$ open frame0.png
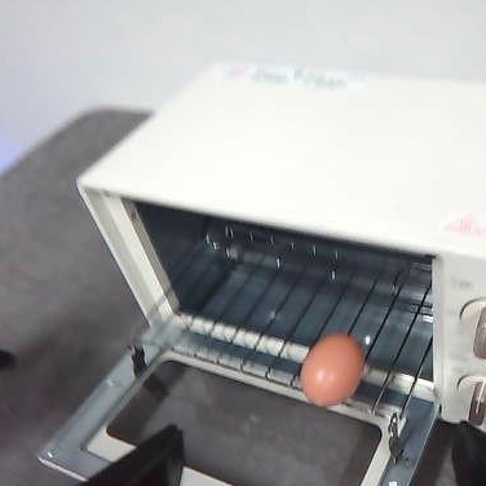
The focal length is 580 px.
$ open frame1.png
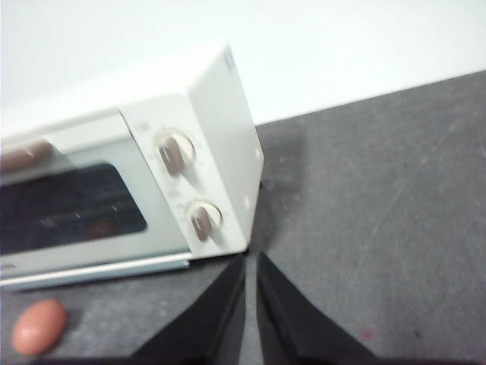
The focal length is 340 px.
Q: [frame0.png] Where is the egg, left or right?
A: right
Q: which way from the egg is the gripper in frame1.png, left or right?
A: right
